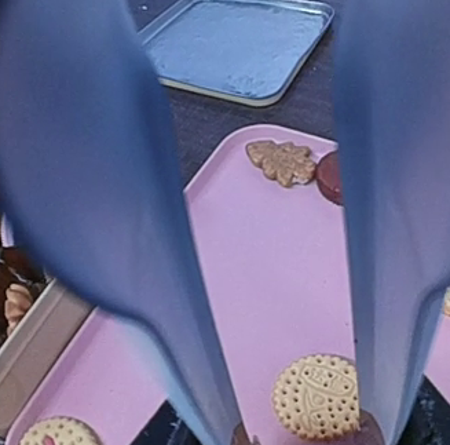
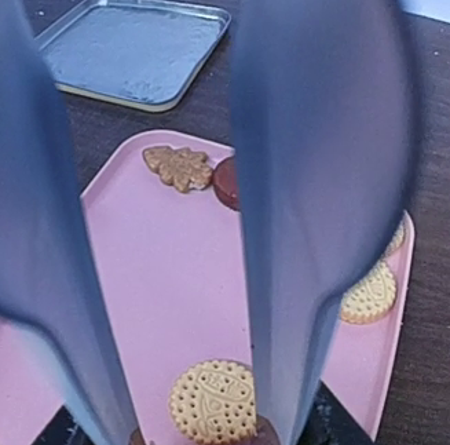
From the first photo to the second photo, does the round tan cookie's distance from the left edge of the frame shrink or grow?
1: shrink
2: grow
1: shrink
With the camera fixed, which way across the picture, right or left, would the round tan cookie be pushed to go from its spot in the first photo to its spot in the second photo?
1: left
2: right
1: left
